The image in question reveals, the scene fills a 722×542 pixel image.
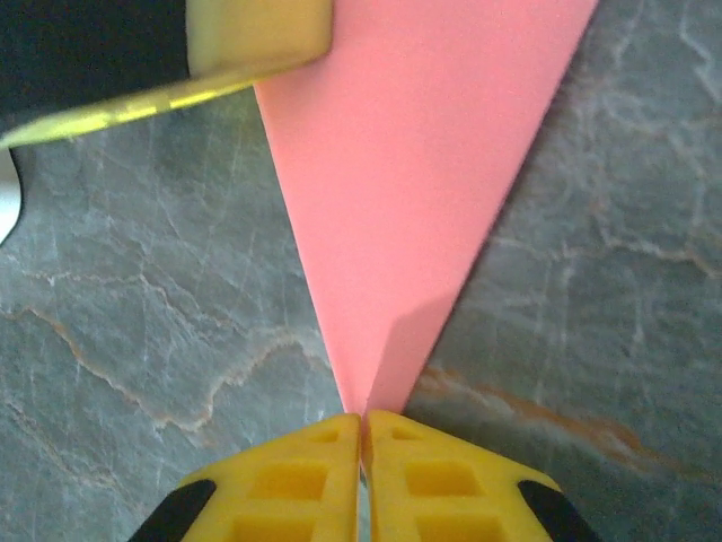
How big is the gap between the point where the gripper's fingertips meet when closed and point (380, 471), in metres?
0.027

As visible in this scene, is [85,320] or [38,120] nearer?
[38,120]

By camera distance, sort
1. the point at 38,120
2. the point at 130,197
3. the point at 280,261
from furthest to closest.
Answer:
the point at 130,197 → the point at 280,261 → the point at 38,120

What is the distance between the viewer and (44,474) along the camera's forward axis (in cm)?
15.9

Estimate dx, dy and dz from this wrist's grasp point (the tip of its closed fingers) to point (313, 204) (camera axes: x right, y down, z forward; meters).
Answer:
(-0.012, -0.049, 0.005)

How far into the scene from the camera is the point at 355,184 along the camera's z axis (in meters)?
0.093

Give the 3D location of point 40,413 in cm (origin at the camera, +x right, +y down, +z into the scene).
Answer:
(-11.9, 5.3, 15.9)

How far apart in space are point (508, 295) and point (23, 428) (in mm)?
186

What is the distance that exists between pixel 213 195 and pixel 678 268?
0.100 m

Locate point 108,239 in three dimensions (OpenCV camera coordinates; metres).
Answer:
(-0.079, -0.008, 0.135)

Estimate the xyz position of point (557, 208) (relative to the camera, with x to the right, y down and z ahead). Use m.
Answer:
(0.033, -0.010, 0.075)

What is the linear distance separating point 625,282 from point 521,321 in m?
0.018

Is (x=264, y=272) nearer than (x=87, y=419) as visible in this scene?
Yes

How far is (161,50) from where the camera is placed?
63 millimetres

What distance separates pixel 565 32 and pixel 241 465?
0.087 metres

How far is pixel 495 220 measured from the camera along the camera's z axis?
8.0 centimetres

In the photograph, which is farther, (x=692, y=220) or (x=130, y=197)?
(x=130, y=197)

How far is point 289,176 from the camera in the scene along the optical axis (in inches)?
3.97

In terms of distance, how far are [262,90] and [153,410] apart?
0.095m

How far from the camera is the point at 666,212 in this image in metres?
0.068

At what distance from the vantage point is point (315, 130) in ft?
0.318

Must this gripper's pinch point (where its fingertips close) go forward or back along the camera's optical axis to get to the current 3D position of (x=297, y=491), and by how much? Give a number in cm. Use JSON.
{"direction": "back", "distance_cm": 2.1}

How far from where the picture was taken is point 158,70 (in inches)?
2.52

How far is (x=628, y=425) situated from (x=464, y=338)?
0.030 metres

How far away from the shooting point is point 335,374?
97 millimetres

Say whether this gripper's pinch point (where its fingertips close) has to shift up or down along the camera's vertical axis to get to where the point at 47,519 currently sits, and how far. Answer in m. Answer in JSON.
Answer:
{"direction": "down", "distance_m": 0.057}

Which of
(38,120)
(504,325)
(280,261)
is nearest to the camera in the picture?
(38,120)
